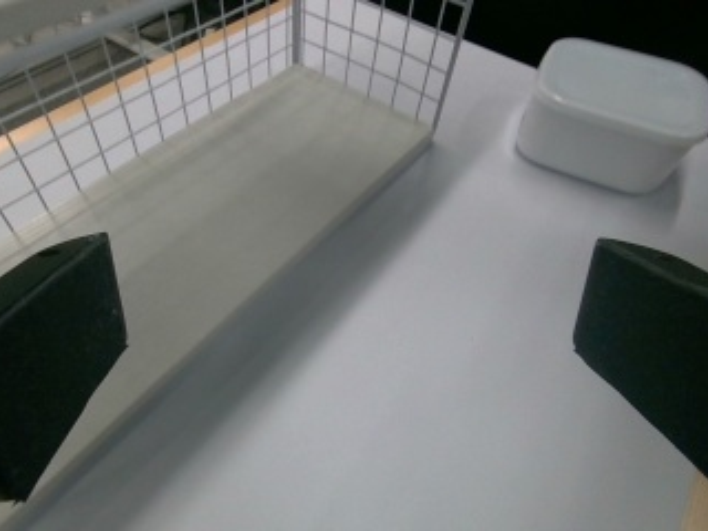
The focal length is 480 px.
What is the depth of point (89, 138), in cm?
39.2
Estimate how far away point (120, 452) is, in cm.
24.4
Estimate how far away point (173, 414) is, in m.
0.258
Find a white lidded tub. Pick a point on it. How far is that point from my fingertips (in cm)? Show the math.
Where the fingertips would meet: at (359, 274), depth ≈ 11.2 cm
White lidded tub: at (616, 109), depth ≈ 34.2 cm
Forward = object depth - fingertip depth = 34.2 - 11.2 = 23.0 cm
Right of the fingertips ≈ 20.5 cm
Down from the fingertips ≈ -11.4 cm
Distance = sqrt(forward^2 + right^2 + down^2) = sqrt(23.0^2 + 20.5^2 + (-11.4)^2) = 32.9 cm
